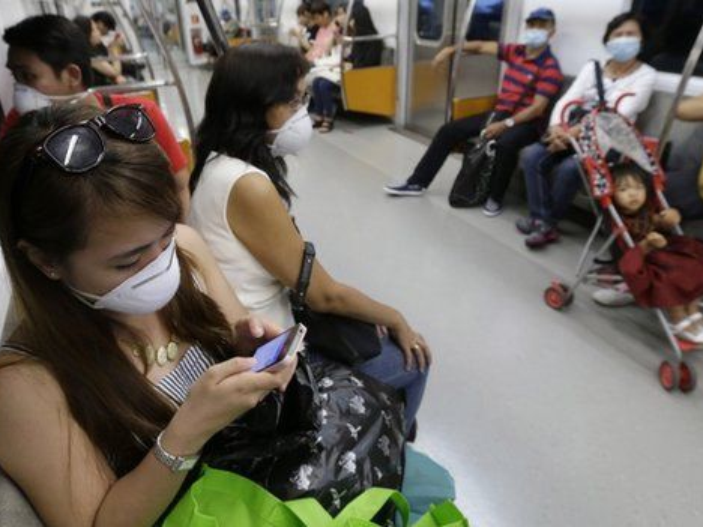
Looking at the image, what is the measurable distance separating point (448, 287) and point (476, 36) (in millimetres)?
2873

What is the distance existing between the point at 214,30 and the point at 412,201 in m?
2.38

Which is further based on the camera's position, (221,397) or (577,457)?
(577,457)

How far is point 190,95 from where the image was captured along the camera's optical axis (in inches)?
312

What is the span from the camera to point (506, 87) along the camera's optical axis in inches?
154

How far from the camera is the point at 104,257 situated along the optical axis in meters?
0.84

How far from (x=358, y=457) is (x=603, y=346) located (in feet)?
5.81

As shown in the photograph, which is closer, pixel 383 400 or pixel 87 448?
pixel 87 448

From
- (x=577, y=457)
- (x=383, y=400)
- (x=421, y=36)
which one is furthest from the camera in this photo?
(x=421, y=36)

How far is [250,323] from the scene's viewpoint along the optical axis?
1.05 m

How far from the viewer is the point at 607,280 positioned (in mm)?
2623

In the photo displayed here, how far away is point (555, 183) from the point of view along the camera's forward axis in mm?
3217

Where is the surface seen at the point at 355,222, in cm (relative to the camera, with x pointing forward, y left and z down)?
(376, -3, -30)

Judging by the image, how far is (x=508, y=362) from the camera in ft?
7.47

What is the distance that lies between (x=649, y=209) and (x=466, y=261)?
1.08 m

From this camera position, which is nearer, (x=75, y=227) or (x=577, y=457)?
(x=75, y=227)

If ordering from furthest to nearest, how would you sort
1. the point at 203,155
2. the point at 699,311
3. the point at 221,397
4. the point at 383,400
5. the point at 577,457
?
the point at 699,311, the point at 577,457, the point at 203,155, the point at 383,400, the point at 221,397

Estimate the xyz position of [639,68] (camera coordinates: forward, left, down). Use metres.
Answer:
(3.09, -1.82, -1.24)

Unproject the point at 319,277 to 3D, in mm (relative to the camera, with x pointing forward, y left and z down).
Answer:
(1447, 90, 38)

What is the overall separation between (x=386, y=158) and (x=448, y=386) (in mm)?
3446

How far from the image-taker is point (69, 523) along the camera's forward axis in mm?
815

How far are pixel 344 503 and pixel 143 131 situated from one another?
0.77 meters

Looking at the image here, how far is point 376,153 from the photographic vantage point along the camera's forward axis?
536 cm
